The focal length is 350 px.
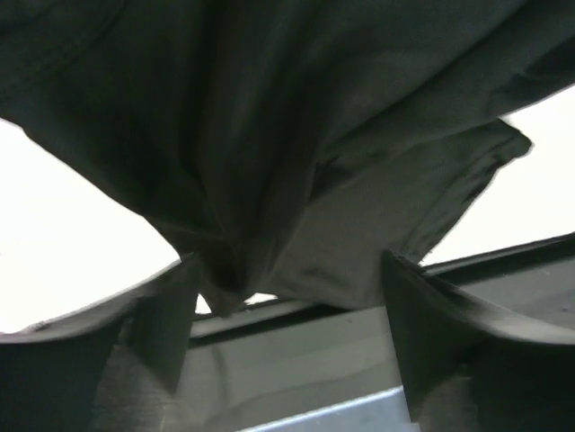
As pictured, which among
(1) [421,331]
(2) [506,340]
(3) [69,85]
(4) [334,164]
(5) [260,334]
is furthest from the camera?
(5) [260,334]

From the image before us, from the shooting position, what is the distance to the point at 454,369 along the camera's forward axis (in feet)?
0.252

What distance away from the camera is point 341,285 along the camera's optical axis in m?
0.217

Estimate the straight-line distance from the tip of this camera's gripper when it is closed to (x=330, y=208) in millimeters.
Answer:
44

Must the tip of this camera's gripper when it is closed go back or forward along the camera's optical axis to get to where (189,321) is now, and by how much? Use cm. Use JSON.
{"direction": "back", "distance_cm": 2.4}

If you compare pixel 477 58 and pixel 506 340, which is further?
pixel 477 58

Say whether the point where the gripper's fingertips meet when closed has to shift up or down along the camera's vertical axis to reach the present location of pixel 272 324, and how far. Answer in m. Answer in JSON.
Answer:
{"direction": "down", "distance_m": 0.050}

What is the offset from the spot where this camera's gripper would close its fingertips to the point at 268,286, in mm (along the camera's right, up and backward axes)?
(-12, -21, -50)

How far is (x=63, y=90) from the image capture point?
121 mm

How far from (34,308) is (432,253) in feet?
0.741

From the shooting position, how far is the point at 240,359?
0.777 feet

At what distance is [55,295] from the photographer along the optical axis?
175 millimetres

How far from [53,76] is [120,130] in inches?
1.04

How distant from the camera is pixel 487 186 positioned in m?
0.196

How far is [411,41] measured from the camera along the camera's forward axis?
0.131 meters

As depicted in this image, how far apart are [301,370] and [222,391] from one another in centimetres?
5.9

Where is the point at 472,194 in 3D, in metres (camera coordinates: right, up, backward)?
(0.101, 0.013, -0.197)

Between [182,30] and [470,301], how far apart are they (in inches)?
4.85

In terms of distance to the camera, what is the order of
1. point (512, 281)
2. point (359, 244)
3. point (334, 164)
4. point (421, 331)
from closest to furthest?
point (421, 331) < point (334, 164) < point (359, 244) < point (512, 281)

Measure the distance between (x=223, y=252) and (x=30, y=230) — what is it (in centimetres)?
8.4

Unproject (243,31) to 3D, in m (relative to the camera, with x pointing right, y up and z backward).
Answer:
(-0.017, 0.064, -0.120)

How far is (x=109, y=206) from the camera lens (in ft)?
0.508

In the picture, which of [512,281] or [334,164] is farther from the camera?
[512,281]

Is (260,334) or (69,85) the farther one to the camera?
(260,334)

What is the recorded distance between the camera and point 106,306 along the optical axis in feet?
0.291

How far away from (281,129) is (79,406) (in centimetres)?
11.2

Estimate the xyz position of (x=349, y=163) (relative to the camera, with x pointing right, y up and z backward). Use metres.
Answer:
(0.026, 0.024, -0.158)
